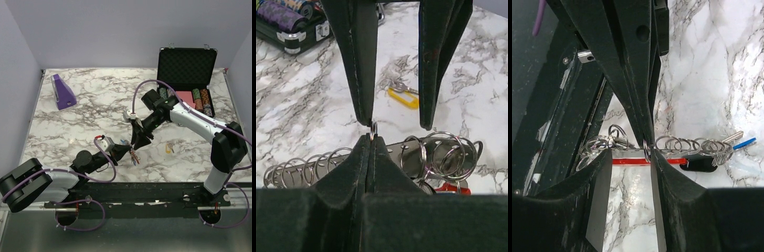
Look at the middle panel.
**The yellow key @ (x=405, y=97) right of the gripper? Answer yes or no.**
Yes

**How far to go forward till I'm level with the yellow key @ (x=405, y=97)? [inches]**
Approx. 6.8 inches

